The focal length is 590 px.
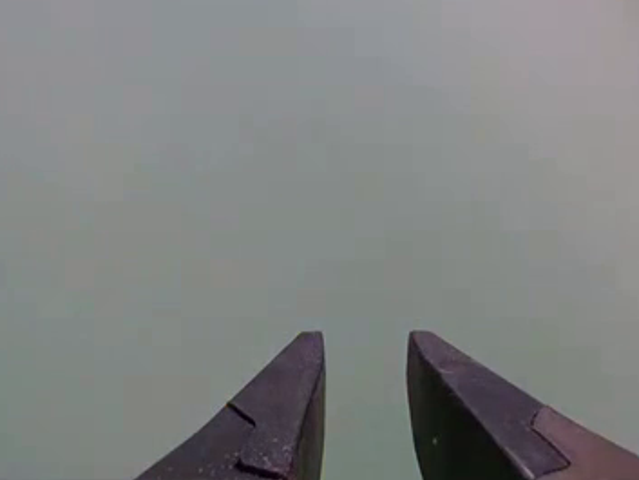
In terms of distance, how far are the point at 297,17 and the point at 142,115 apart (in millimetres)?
80

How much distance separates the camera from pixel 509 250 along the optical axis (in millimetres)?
217

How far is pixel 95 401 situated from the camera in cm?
21.0

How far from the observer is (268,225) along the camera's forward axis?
0.23 metres

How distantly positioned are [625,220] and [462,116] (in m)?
0.07

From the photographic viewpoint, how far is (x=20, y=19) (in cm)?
27.7

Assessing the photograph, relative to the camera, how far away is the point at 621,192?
0.22 m

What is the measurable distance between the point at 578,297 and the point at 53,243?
0.658 feet

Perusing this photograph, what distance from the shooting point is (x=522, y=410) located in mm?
72

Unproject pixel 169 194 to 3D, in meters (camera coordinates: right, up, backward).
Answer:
(-0.060, 0.018, -0.237)

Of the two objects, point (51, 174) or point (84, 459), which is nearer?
point (84, 459)

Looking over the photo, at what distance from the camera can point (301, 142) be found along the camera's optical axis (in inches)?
9.48

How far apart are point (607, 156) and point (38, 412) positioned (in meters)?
0.23

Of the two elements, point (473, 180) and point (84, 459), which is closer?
point (84, 459)

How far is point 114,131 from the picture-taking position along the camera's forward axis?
0.821 feet

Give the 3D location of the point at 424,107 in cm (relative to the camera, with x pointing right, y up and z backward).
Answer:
(4.3, 5.4, -24.2)

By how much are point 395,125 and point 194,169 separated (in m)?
0.08

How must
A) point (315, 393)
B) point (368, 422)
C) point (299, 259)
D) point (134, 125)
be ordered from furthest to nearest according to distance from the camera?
point (134, 125) → point (299, 259) → point (368, 422) → point (315, 393)

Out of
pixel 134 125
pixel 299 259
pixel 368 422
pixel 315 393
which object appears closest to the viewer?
pixel 315 393

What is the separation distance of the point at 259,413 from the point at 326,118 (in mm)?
186

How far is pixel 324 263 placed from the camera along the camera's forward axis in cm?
22.1

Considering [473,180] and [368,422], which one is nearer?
[368,422]

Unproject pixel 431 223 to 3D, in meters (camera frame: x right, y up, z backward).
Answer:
(0.042, 0.006, -0.224)
